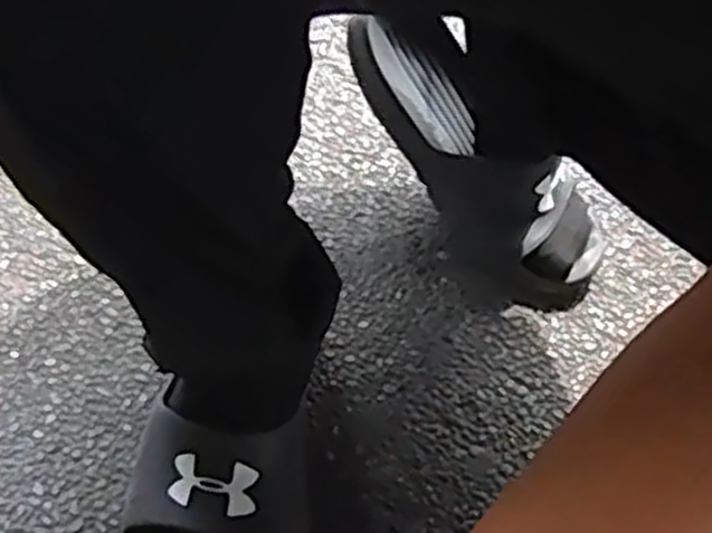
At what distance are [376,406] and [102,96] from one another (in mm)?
381

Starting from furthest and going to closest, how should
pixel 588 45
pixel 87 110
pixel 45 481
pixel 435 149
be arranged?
pixel 435 149
pixel 45 481
pixel 588 45
pixel 87 110

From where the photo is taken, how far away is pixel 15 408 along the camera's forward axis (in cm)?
59.7

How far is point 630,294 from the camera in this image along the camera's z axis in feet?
2.381

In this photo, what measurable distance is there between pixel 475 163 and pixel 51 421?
1.223ft

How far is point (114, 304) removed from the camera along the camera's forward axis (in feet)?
2.175

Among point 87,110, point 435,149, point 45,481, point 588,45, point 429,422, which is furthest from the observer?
point 435,149

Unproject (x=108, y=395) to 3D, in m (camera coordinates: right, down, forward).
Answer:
(-0.175, 0.091, 0.613)

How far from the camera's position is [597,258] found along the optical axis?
718mm

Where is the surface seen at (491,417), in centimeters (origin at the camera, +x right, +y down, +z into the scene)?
(9.7, 10.8, 63.5)

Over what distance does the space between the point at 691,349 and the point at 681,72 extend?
0.228 metres

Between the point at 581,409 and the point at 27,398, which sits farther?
the point at 27,398

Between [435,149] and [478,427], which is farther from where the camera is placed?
[435,149]

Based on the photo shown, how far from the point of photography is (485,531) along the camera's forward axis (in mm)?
323

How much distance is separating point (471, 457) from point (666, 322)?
0.318m

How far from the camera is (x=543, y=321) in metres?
0.696

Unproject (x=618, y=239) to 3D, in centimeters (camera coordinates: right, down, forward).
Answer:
(21.9, -2.1, 76.2)

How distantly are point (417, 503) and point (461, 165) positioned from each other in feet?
0.890

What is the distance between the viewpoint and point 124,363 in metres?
0.631

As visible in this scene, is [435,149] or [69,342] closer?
[69,342]

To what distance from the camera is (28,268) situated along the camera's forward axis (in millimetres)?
679

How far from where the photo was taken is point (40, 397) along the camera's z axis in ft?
1.987

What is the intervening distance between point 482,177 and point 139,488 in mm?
355
